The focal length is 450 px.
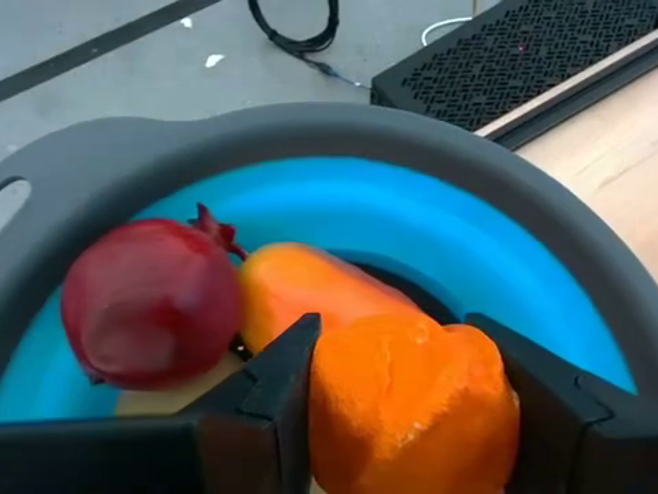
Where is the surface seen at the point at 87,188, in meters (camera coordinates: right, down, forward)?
(-0.066, -0.016, 0.125)

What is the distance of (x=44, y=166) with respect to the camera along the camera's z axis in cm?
12.7

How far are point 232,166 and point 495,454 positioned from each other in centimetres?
10.5

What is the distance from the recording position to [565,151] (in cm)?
36.2

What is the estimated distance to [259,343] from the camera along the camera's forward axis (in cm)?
14.1

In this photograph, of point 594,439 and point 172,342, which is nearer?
point 594,439

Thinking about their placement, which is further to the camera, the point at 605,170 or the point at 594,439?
the point at 605,170

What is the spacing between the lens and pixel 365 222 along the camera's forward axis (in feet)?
0.500

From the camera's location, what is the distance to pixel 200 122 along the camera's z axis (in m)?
0.133

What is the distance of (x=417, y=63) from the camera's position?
71.4cm

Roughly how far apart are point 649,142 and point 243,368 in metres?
0.423

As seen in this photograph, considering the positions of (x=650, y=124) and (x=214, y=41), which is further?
(x=214, y=41)

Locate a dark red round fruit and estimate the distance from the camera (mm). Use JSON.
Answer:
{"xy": [148, 302], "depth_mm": 113}

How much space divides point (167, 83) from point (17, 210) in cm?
141.1

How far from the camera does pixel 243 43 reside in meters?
1.423

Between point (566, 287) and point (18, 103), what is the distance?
5.412 feet

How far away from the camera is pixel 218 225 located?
0.140m

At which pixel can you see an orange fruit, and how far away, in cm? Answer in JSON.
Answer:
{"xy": [413, 398], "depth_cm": 7.2}

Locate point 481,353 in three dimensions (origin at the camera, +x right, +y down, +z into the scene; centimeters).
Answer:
(2.8, 2.0, 8.0)
